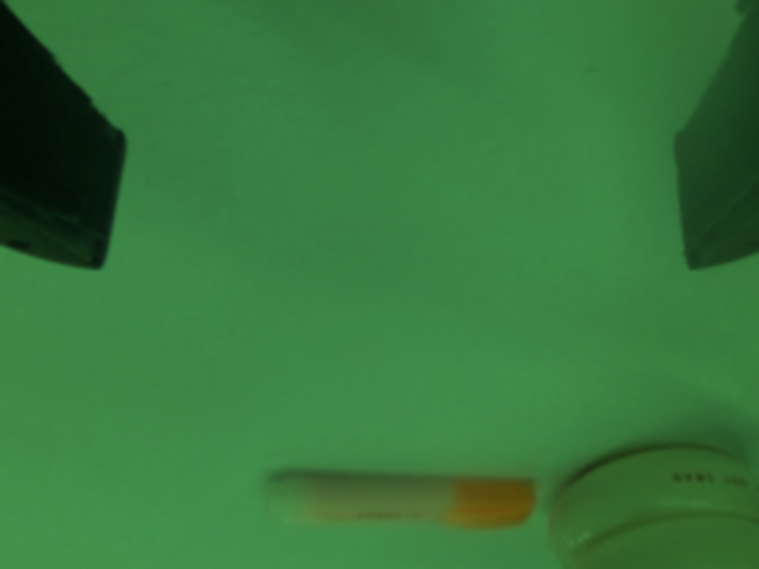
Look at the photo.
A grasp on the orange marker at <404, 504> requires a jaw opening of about 2.0 cm.
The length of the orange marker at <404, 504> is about 11.9 cm.
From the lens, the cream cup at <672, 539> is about 24.3 cm away.
